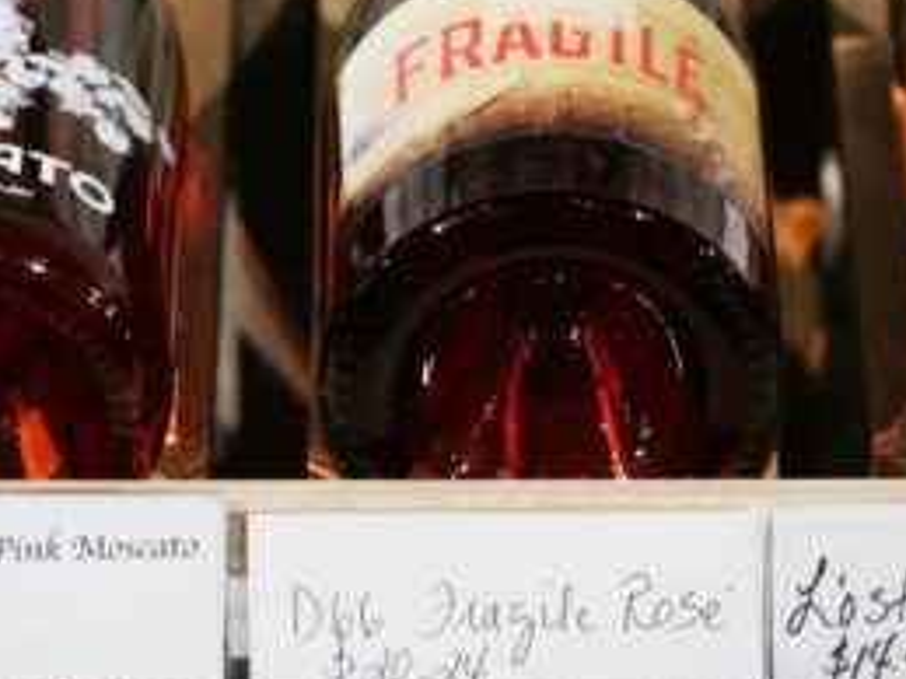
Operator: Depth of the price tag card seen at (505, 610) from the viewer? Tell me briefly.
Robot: 0.634 metres, roughly.
